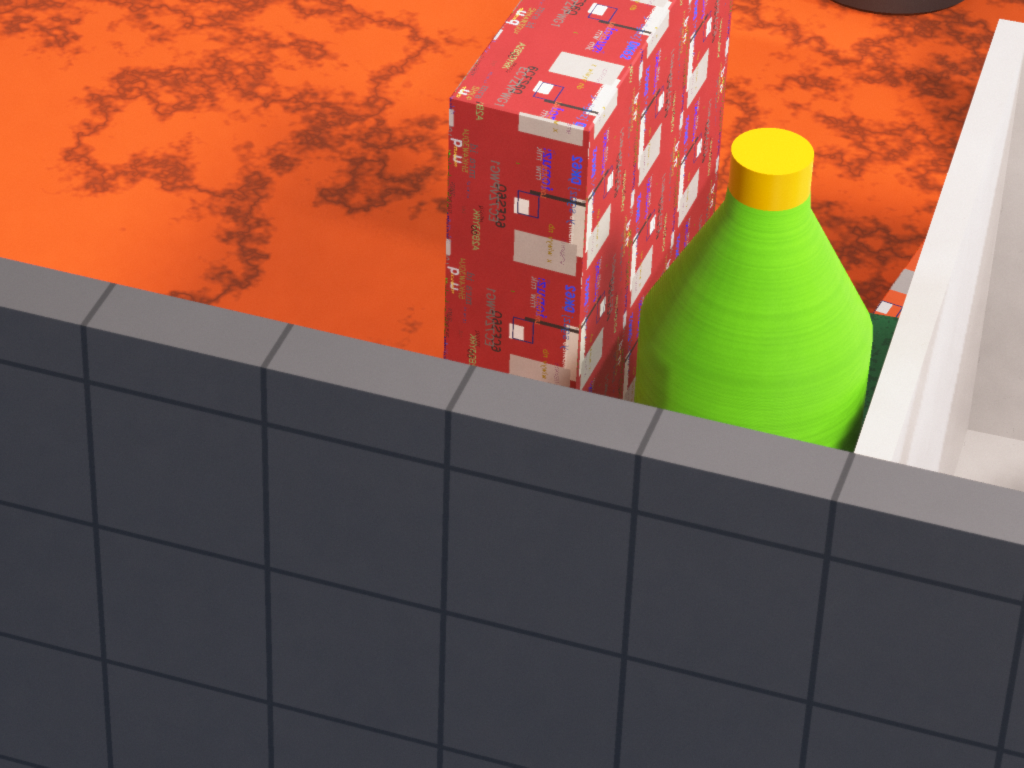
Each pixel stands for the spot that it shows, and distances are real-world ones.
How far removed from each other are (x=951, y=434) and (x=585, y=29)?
29.4 cm

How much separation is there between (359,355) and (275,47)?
972 mm

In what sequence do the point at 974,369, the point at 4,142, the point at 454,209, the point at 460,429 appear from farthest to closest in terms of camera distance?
the point at 4,142
the point at 974,369
the point at 454,209
the point at 460,429

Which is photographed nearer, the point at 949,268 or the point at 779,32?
the point at 949,268

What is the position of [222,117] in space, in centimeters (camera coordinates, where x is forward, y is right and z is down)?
(177.0, -15.4, -14.1)

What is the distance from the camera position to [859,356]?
1238 mm

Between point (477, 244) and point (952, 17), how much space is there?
25.57 inches

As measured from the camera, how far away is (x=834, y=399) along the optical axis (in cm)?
123.4

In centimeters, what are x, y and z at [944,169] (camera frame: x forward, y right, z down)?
(175.3, 22.7, -11.3)

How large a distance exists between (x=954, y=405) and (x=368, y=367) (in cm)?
63.6

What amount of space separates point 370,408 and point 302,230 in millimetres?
835

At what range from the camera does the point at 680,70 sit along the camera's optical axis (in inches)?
53.26

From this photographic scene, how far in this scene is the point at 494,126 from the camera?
1.258 metres

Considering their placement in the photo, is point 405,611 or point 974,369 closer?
point 405,611

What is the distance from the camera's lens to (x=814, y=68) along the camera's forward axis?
182.5cm

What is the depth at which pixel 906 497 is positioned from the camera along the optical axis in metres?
0.835

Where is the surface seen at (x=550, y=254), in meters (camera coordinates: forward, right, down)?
(1.285, 0.015, -0.050)

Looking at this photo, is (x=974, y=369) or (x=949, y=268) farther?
(x=974, y=369)

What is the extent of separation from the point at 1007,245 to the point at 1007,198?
0.025 metres

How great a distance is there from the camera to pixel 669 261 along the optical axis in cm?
141.8

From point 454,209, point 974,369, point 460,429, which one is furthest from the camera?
point 974,369

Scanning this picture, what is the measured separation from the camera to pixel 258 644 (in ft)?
3.054

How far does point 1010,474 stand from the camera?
5.083ft
